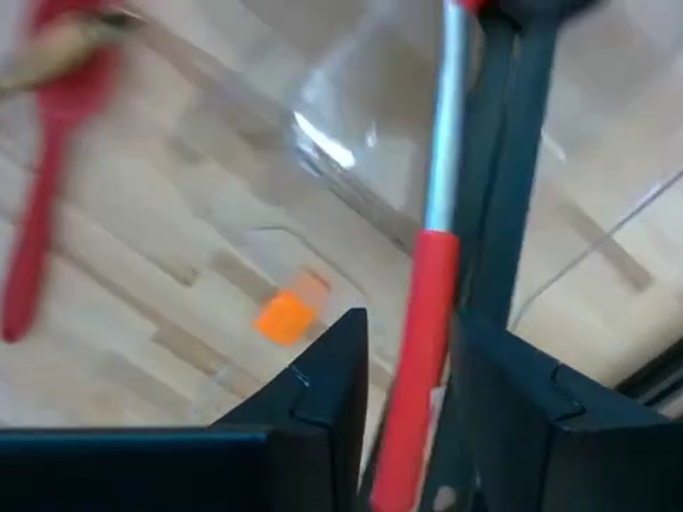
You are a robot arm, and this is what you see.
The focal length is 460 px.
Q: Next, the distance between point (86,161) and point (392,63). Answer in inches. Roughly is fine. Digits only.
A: 8
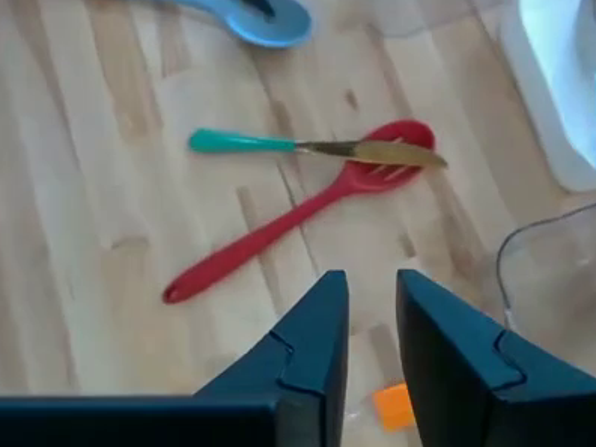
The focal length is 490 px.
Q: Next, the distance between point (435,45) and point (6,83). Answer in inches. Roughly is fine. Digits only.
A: 16
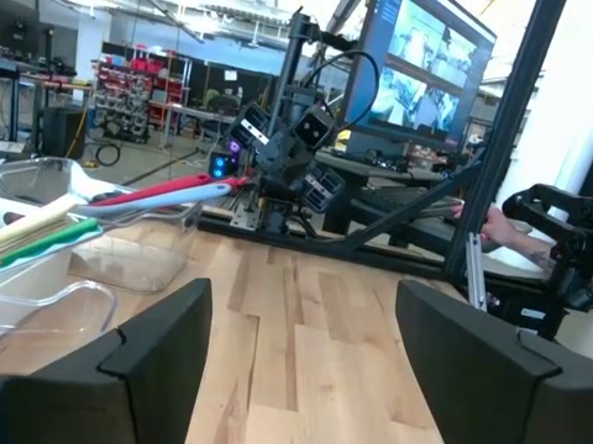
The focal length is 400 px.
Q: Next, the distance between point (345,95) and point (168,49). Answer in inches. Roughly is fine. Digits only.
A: 154
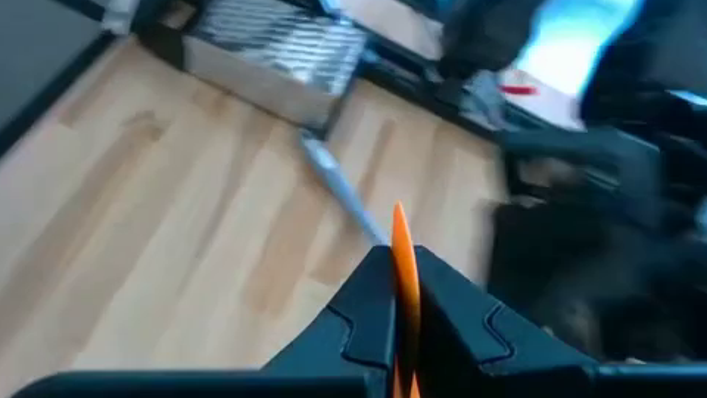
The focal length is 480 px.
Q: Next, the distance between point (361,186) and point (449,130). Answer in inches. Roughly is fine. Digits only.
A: 7
